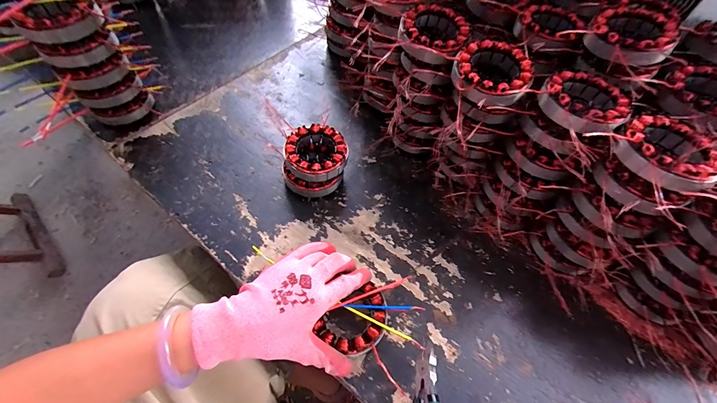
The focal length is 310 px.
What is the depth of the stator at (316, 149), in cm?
43.7
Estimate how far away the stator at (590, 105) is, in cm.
33.6
